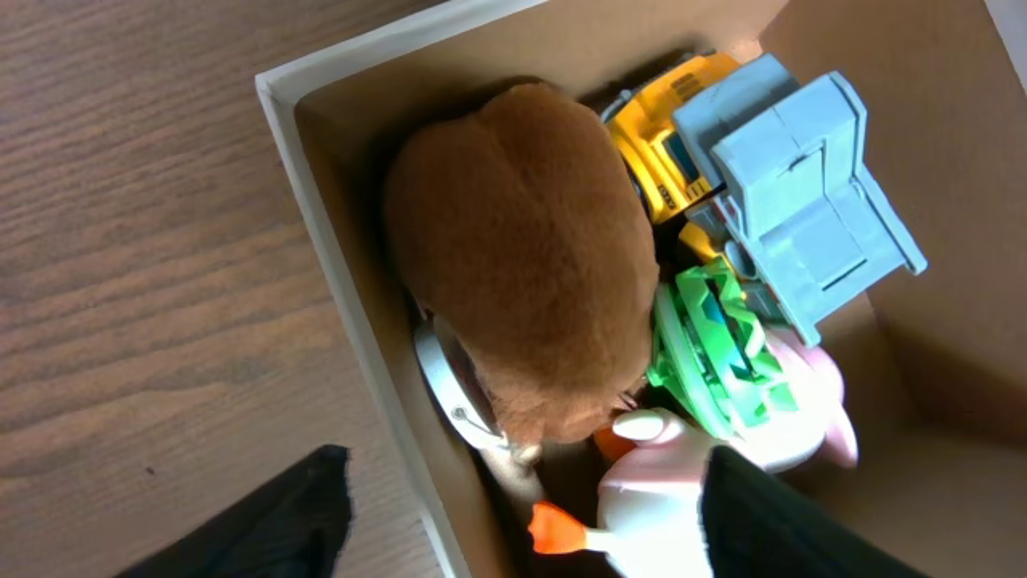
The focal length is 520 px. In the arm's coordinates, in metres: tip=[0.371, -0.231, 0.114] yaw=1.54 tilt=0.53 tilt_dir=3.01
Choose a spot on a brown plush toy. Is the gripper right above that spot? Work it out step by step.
Brown plush toy: pixel (519, 230)
Spot straight below the gripper: (501, 417)
Offset right in the picture ≈ 0.002 m
Offset up in the picture ≈ 0.051 m
Picture right, in the arm's axes = (cos(yaw), sin(yaw)) = (cos(1.54), sin(1.54)) = (0.031, 1.000)
Picture up, in the arm's axes = (-sin(yaw), cos(yaw)) = (-1.000, 0.031)
Move = offset right * picture right + offset up * picture up = 0.002 * (0.031, 1.000) + 0.051 * (-1.000, 0.031) = (-0.051, 0.004) m
Goal = tip + move = (0.371, -0.231) + (-0.051, 0.004) = (0.320, -0.227) m
Distance to move = sqrt((-0.051)^2 + 0.004^2) = 0.051 m
Lined up (within 0.02 m)? 0.051 >= 0.02, so no
